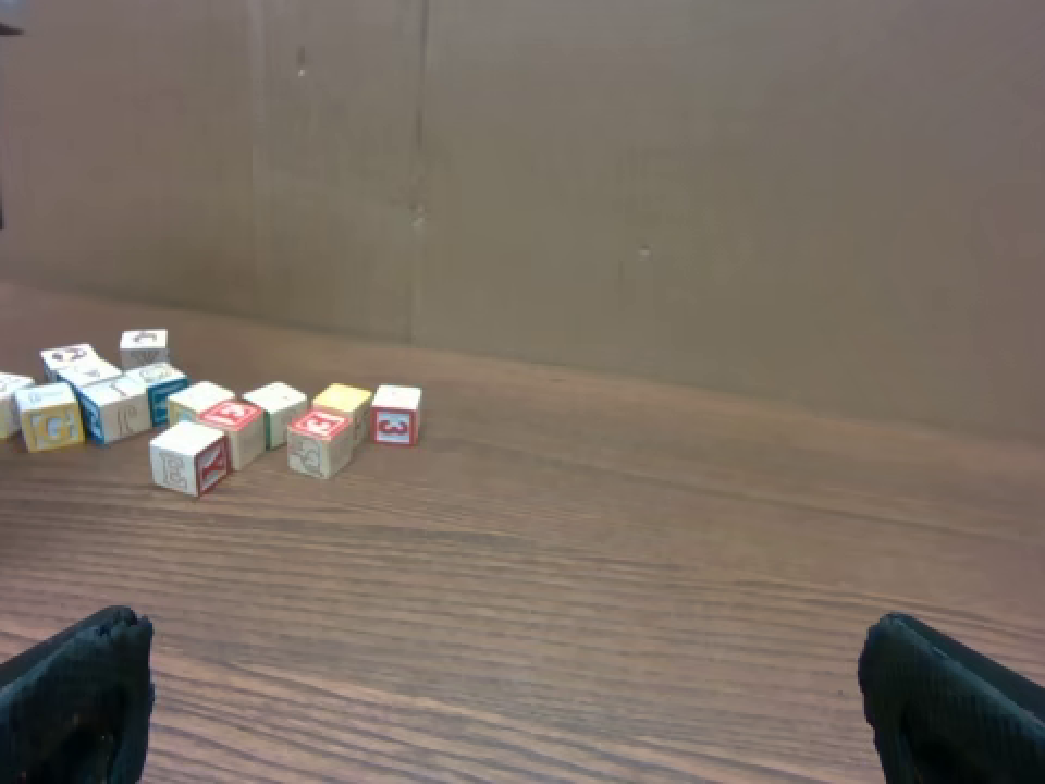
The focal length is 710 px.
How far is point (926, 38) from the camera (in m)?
0.49
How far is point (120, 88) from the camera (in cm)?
59.0
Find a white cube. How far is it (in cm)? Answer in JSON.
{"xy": [190, 460], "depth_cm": 39.5}
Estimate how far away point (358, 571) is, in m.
0.37
